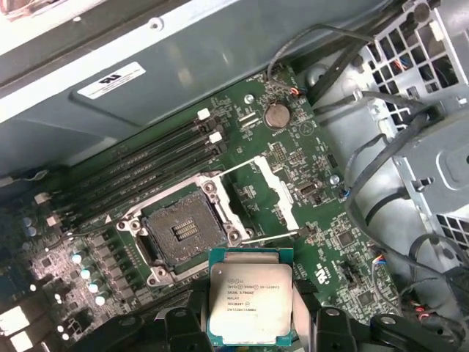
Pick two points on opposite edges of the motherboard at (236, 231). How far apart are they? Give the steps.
True span ≈ 28.6 cm
Endpoints: (48, 314), (342, 185)
Span in the image = √((342 - 48)² + (314 - 185)²) = 321 px
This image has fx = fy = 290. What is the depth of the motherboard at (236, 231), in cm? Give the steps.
Depth = focal length × true span / span in the image = 290 × 28.6 / 321 = 25.8 cm
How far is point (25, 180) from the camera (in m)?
0.223
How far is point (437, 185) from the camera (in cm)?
17.2
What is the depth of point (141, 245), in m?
0.251
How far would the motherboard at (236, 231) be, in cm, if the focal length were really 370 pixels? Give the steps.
Depth = focal length × true span / span in the image = 370 × 28.6 / 321 = 33.0 cm
